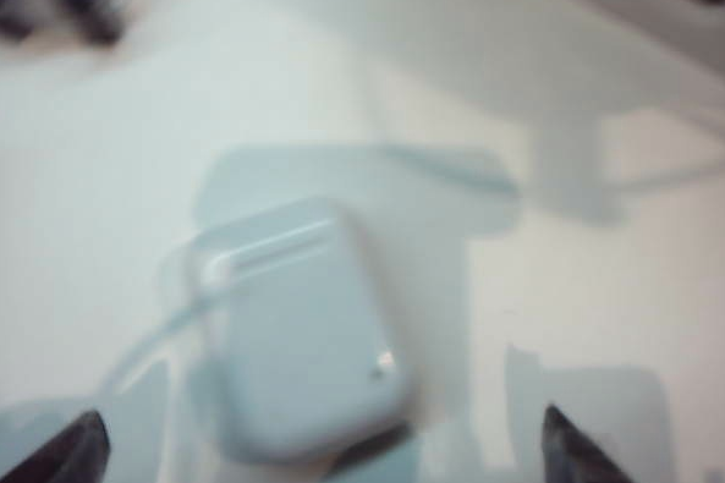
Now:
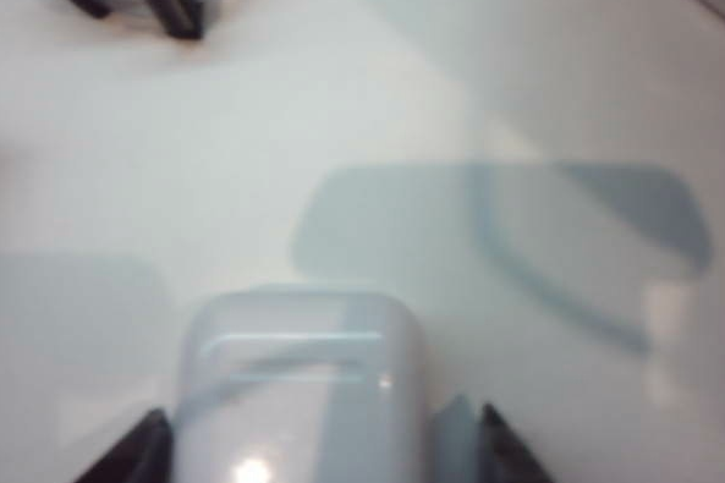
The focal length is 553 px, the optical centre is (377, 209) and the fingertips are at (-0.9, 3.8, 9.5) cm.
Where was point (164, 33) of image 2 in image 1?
[83, 44]
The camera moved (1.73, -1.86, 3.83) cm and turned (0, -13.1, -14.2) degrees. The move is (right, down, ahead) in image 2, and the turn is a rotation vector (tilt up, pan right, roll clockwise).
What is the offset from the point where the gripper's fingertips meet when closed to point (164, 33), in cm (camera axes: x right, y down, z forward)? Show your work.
In image 1: (83, 44)
Lens distortion: small
With the camera's turn undone = (83, 44) rotated by (0, 13.1, 14.2) degrees = (273, 10)
Parallax in x = 273 - 164 = 109 px
Pixels from centre = 273 - 377 = -104 px
Depth = (focal length · move right - pixels from centre · move ahead) / parallax = (553 · 1.73 - (-104) · 3.83) / 109 = (956.69 - (-398.32)) / 109 = 1355.01 / 109 = 12.4 cm
Right of the camera = (x - centre x) · depth / focal length = (164 - 377) · 12.4 / 553 = -4.8 cm
Down from the camera = (y - centre y) · depth / focal length = (33 - 209) · 12.4 / 553 = -3.9 cm
Offset = (right, down, depth) - fingertips = (-4.8, -3.9, 12.4) - (-0.9, 3.8, 9.5) = (-3.9, -7.7, 2.9) cm
Would the fingertips close on that exact spot? no
